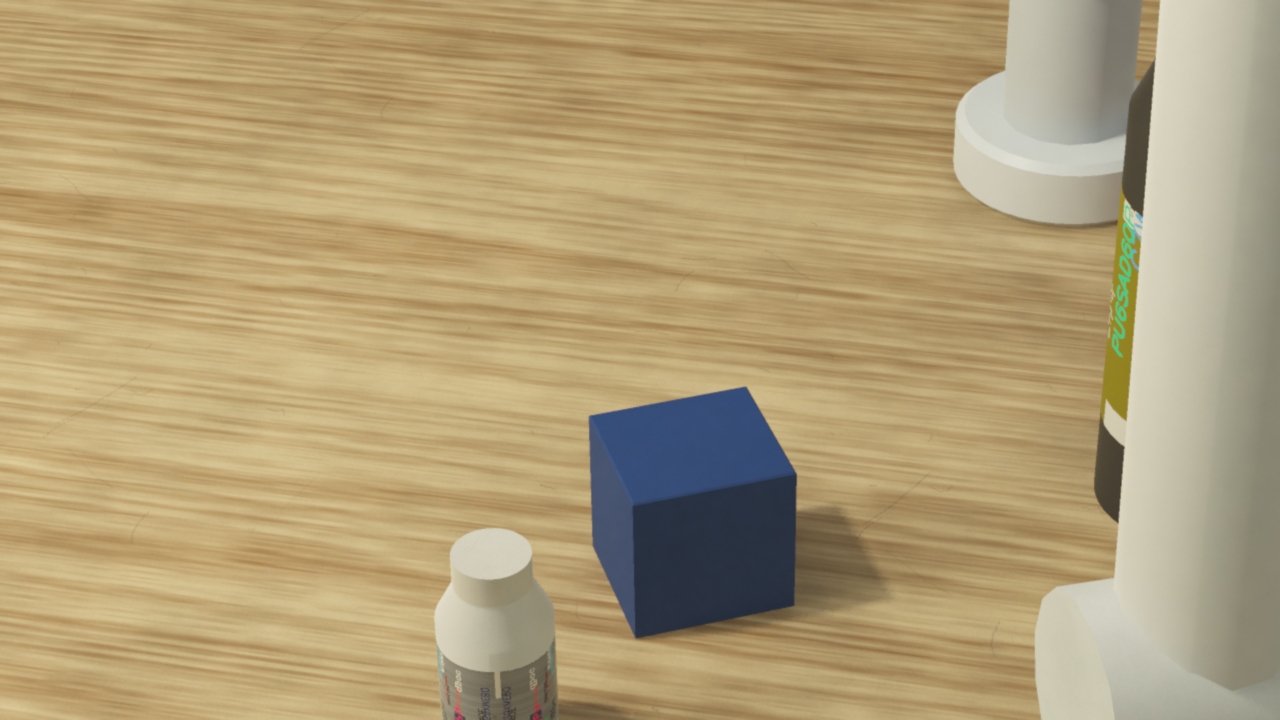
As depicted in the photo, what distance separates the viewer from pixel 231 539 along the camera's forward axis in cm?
121.5

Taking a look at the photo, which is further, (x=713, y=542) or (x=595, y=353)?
(x=595, y=353)

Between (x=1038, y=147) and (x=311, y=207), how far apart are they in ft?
1.178

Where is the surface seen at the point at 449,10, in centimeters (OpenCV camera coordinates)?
(-10.6, -19.4, 160.2)

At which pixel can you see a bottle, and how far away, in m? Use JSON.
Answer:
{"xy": [495, 633], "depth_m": 1.052}

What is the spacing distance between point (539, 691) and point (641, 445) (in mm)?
123

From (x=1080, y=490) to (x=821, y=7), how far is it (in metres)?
0.451

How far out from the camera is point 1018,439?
1.265m

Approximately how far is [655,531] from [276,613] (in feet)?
0.540

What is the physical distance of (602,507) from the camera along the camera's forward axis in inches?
46.18

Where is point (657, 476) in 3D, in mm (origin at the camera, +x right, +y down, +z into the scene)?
(7, 46, 1133)

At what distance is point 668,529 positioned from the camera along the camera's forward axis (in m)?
1.130

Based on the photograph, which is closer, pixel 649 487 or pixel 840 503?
pixel 649 487

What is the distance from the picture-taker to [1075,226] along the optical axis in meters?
1.407

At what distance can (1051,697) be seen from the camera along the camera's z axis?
3.104 ft

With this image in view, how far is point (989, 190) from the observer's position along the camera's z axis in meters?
1.412

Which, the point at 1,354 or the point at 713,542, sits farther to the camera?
the point at 1,354

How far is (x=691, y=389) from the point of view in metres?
1.299
